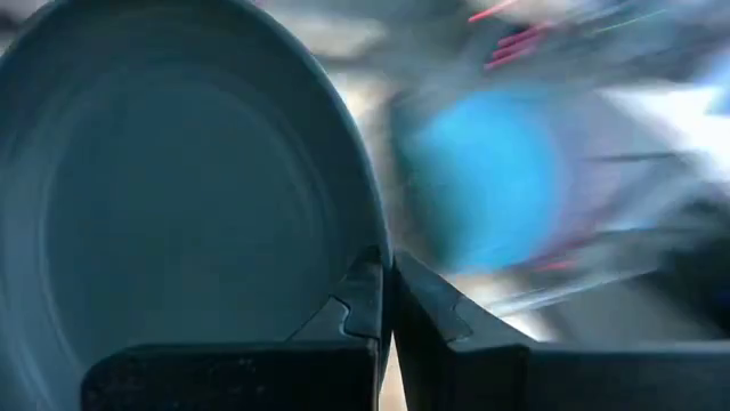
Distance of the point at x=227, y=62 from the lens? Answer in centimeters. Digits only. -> 12.9
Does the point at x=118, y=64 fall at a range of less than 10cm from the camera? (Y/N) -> N.
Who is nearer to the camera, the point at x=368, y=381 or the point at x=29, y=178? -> point at x=368, y=381
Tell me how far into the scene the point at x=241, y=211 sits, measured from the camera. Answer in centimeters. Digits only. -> 13.4
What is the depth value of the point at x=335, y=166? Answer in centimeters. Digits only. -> 12.4
